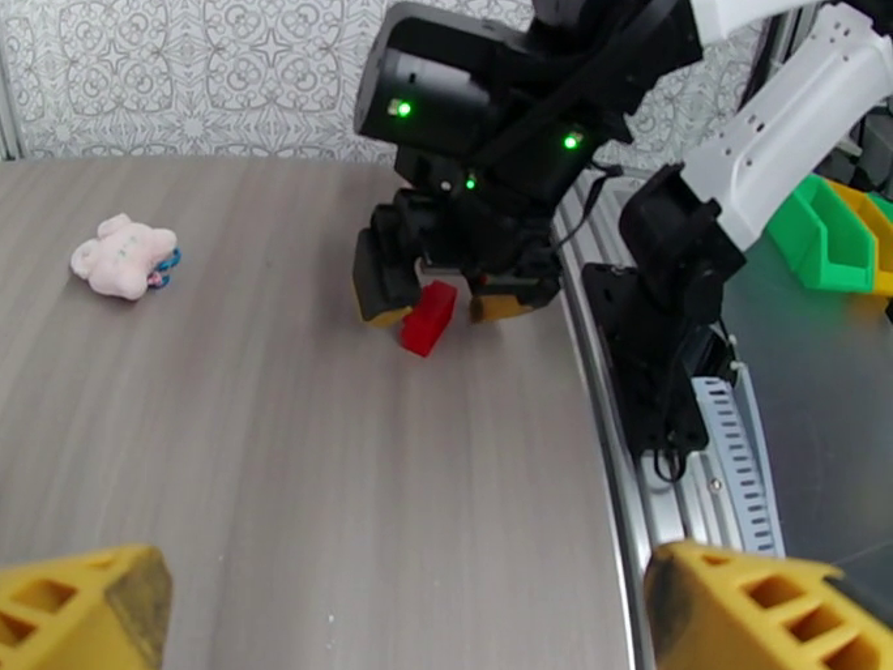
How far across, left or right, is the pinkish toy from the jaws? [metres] Left 0.214 meters.
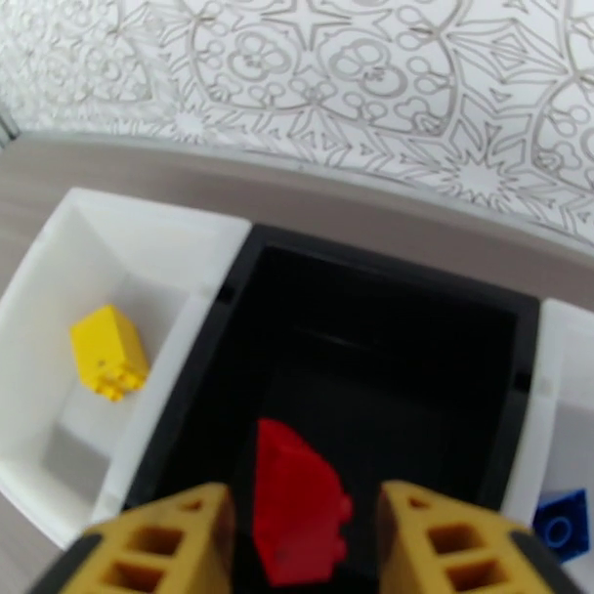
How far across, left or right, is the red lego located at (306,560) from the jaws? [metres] Left 0.003 meters.
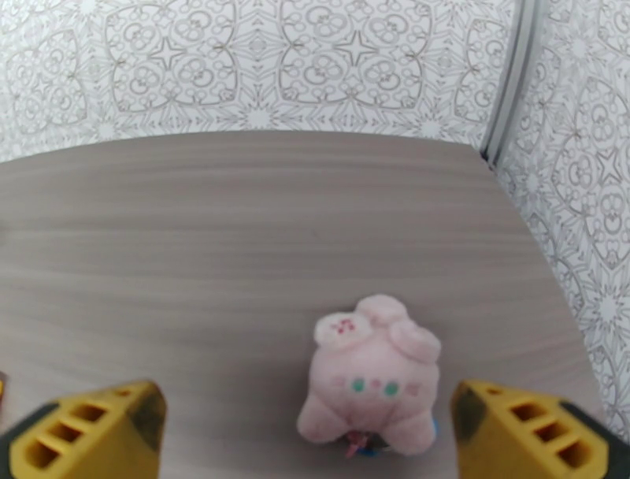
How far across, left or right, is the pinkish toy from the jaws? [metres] Right 0.029 meters.
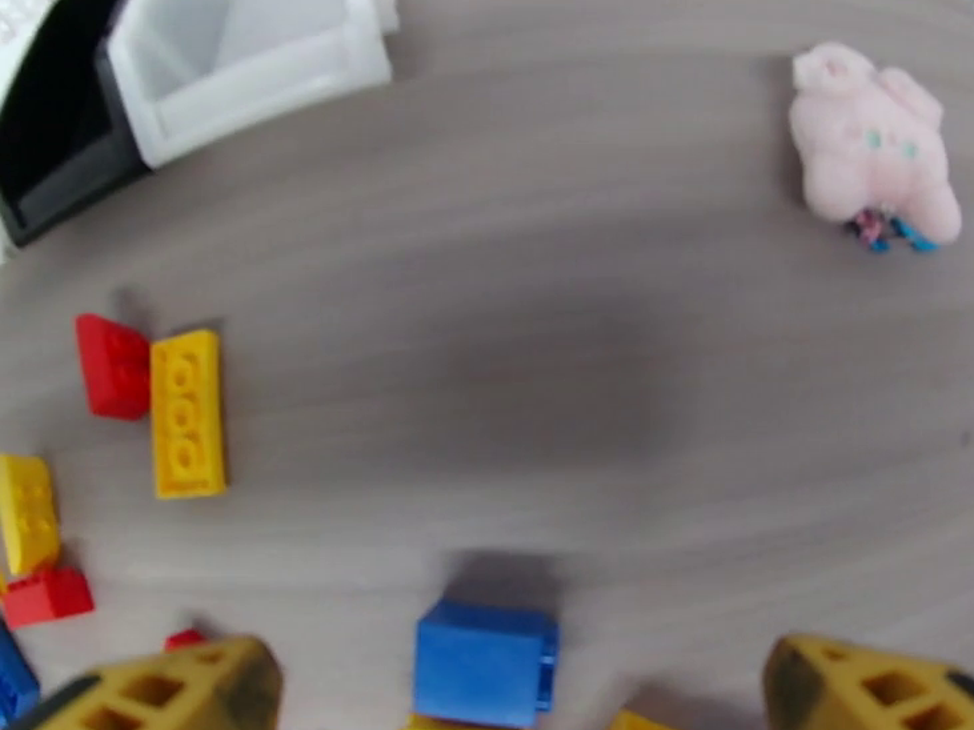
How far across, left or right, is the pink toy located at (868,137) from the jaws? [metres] Right 0.121 meters.
